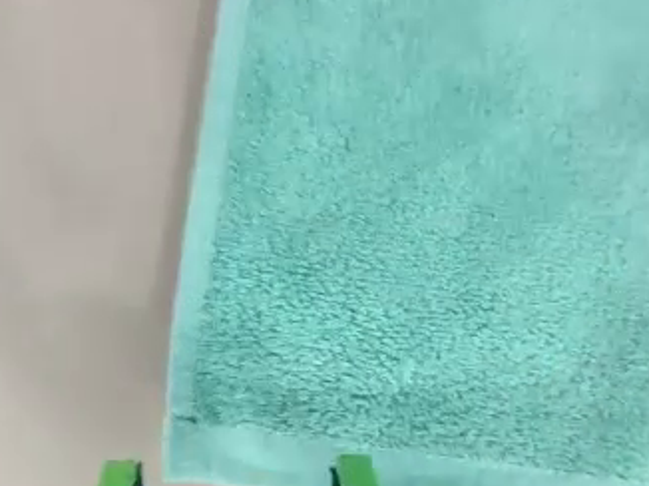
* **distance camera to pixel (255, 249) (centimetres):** 20
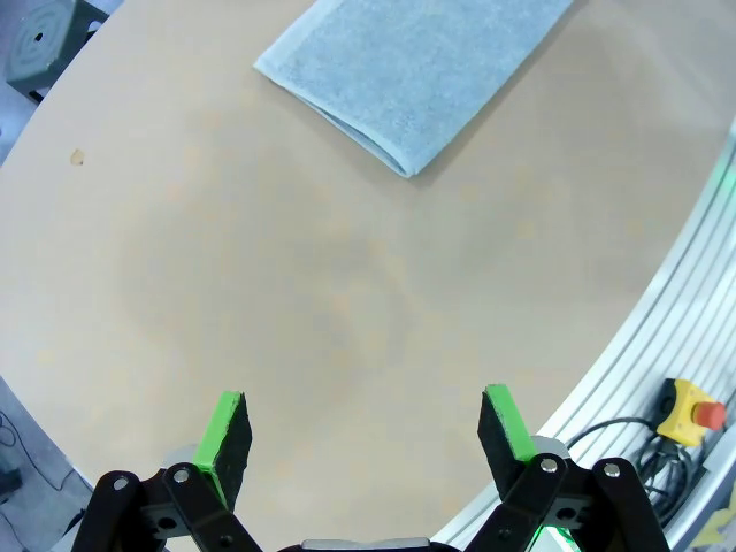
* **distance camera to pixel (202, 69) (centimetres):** 32
